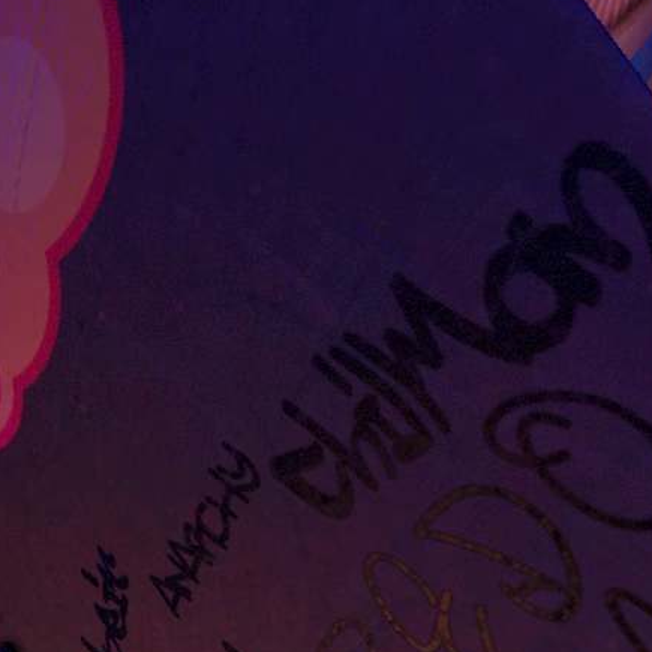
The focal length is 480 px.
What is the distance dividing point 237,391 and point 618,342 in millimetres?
1430

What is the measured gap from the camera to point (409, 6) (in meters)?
1.61

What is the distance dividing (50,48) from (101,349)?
4.89 ft

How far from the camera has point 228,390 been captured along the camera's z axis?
2141 mm

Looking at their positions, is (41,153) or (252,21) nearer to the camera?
(252,21)

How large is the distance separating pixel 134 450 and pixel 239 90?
5.94 ft

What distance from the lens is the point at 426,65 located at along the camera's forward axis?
5.32 ft

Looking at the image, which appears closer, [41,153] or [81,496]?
[41,153]

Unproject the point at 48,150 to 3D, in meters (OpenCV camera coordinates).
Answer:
(-1.42, -0.90, 2.35)

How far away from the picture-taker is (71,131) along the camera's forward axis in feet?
7.46

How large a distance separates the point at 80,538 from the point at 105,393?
101cm

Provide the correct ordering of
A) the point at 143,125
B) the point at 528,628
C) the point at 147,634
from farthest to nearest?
the point at 147,634 > the point at 143,125 > the point at 528,628

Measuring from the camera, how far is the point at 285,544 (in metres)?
2.15

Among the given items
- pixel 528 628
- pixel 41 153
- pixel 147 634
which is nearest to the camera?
pixel 528 628

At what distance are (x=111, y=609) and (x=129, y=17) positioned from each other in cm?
314

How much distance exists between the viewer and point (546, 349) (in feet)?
5.30

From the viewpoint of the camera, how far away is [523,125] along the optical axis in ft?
5.07

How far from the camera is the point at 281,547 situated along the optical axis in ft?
7.09

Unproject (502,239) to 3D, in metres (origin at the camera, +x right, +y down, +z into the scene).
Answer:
(0.56, -0.28, 1.62)

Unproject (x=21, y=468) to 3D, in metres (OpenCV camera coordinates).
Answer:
(-1.94, 0.91, 2.88)

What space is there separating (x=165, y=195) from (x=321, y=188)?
29.9 inches

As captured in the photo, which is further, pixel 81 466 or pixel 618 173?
pixel 81 466

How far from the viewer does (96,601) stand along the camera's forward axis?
2.78 m
